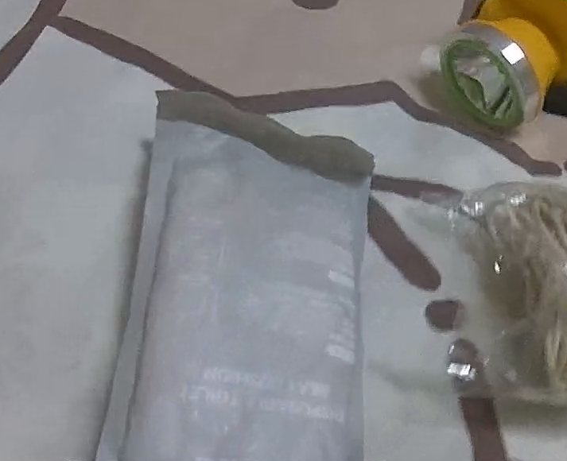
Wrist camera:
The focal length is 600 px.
Depth-wise, which is further back, pixel (254, 147) or pixel (484, 17)? Pixel (484, 17)
Tell me the distance from the viewpoint to pixel (349, 28). I need it in millimetres. Roughly 288 mm
Does the gap between the lens and pixel (332, 195) exceed 100 mm? Answer yes or no. Yes
What's the camera depth reading for pixel (540, 454)? I need it in millimetres. Roughly 167 mm
